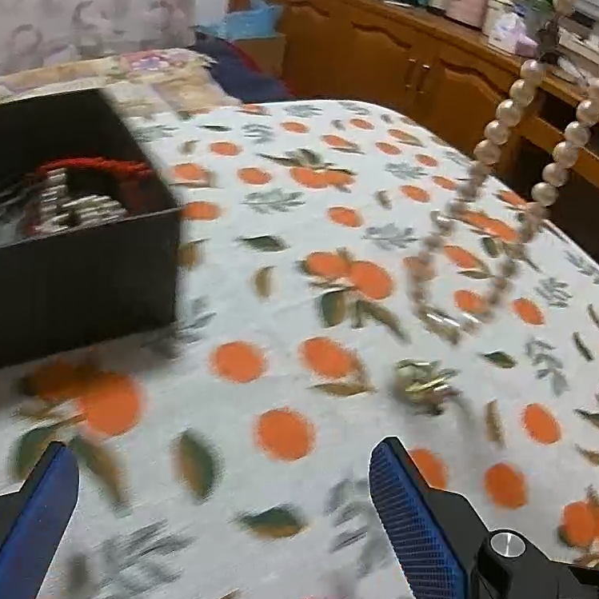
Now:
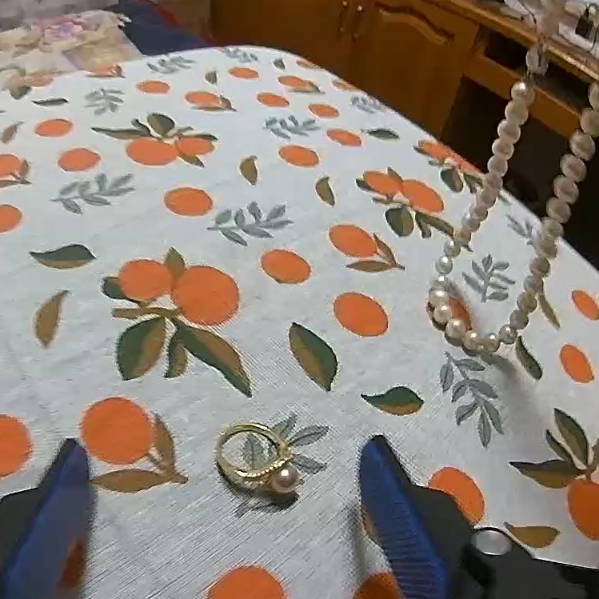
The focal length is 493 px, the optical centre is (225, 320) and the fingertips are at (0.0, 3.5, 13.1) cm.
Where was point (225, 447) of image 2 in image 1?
[398, 374]
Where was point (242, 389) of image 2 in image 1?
[404, 341]
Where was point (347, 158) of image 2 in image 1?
[449, 199]
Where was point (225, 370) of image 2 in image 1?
[392, 327]
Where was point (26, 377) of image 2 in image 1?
[254, 319]
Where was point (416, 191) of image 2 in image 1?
[499, 227]
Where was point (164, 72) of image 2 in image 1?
[298, 115]
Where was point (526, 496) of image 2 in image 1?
[585, 432]
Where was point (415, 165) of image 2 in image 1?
[496, 208]
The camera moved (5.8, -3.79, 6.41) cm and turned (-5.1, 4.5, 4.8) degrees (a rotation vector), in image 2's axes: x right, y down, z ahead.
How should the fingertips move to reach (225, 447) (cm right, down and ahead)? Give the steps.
Same point in image 1: (398, 374)
Lens distortion: too large to triangulate
Estimated depth ≈ 14.0 cm
Right of the camera = (x - centre x) × depth / focal length = (225 - 225) × 14.0 / 493 = 0.0 cm
Down from the camera = (y - centre y) × depth / focal length = (447 - 320) × 14.0 / 493 = 3.6 cm
Offset = (right, down, depth) - fingertips = (0.0, 3.6, 14.0) - (0.0, 3.5, 13.1) = (0.0, 0.1, 0.9) cm
Between the fingers? maybe
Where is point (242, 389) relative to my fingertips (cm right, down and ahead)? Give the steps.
Same point in image 1: (404, 341)
Lens distortion: too large to triangulate
Estimated depth ≈ 15.3 cm
Right of the camera = (x - centre x) × depth / focal length = (242 - 225) × 15.3 / 493 = 0.5 cm
Down from the camera = (y - centre y) × depth / focal length = (389 - 320) × 15.3 / 493 = 2.1 cm
Offset = (right, down, depth) - fingertips = (0.5, 2.1, 15.3) - (0.0, 3.5, 13.1) = (0.5, -1.4, 2.2) cm
Between the fingers? no
